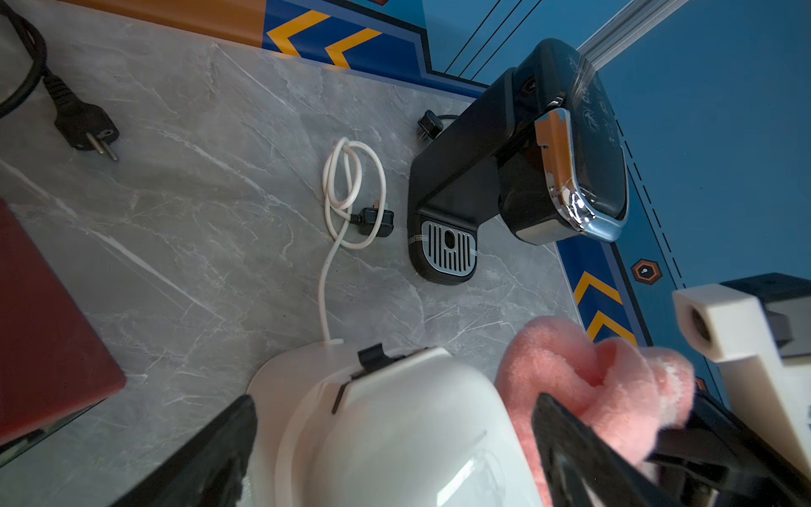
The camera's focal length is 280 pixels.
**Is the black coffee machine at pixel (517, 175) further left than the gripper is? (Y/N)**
N

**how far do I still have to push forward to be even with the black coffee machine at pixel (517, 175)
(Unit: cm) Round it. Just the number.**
23

